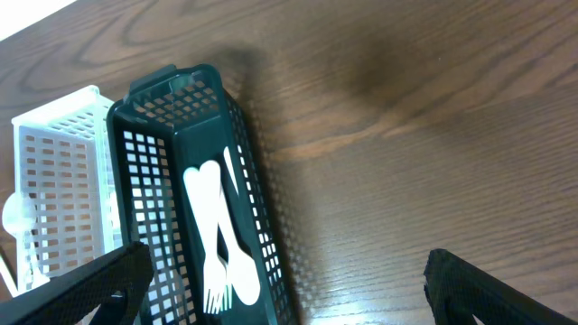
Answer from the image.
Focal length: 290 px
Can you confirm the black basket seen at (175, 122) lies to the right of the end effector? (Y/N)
N

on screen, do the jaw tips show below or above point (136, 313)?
above

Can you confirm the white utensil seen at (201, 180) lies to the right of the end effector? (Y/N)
N

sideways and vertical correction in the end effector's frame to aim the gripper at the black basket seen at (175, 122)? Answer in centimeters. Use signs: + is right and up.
-12.8, -2.7

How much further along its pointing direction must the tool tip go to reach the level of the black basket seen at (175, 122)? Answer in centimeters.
25.0

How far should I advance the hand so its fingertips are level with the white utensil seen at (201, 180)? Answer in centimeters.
21.6

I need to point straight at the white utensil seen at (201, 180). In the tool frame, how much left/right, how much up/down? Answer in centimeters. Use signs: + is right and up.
-9.6, -8.3

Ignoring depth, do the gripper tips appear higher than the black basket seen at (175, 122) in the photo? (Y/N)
N

